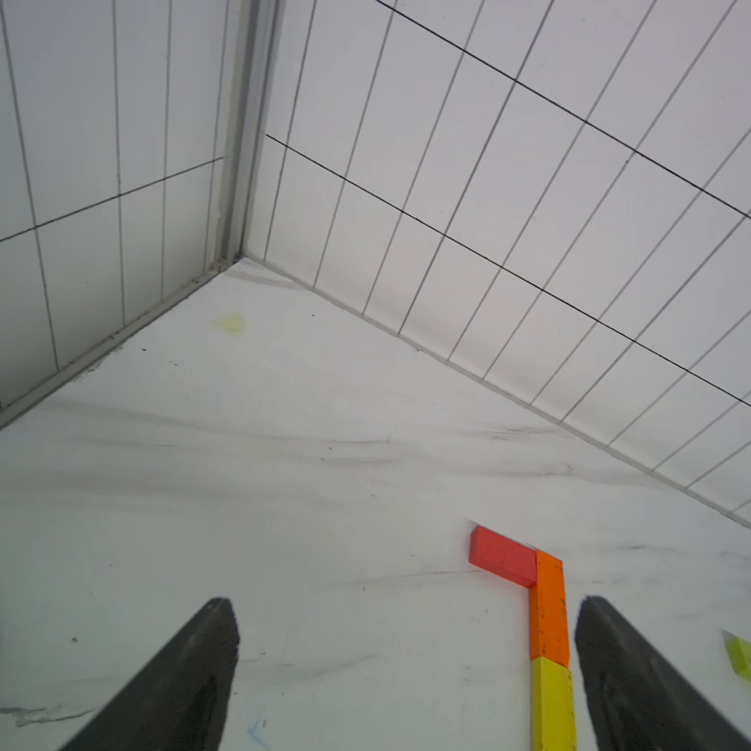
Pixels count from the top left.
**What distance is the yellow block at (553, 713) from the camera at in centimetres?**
30.3cm

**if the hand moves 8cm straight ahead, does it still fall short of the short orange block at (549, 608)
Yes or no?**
Yes

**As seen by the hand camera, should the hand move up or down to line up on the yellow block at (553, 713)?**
Down

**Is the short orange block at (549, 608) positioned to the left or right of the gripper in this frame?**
Right

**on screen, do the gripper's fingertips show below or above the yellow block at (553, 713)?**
Above

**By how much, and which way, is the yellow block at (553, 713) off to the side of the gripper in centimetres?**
Right: 11.1cm

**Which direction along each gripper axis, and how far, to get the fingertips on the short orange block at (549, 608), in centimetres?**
Right: 12.8cm / down: 23.6cm / forward: 17.4cm

